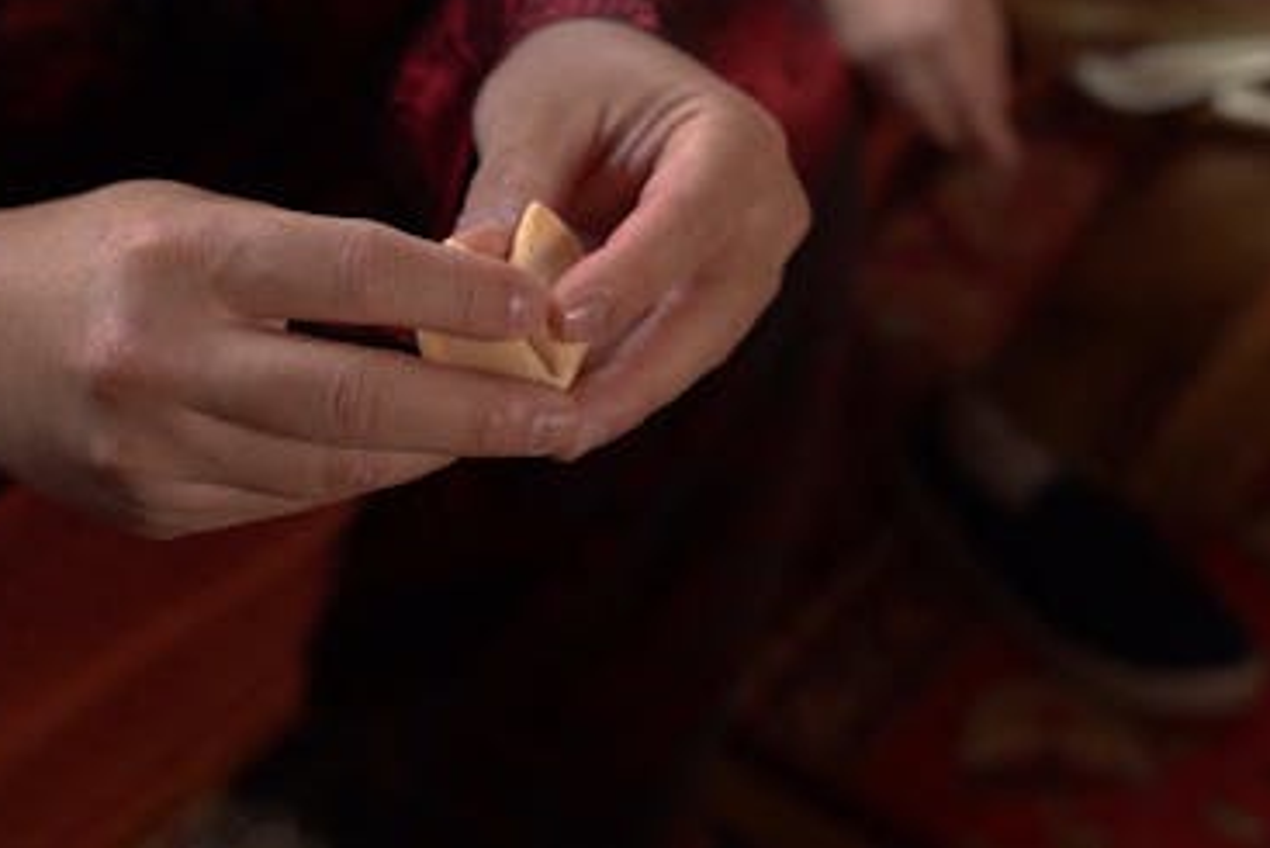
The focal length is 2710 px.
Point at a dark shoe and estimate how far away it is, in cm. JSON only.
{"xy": [1095, 590], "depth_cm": 144.8}
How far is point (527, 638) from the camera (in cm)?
115.5
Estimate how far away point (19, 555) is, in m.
0.963
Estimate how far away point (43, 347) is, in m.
0.777
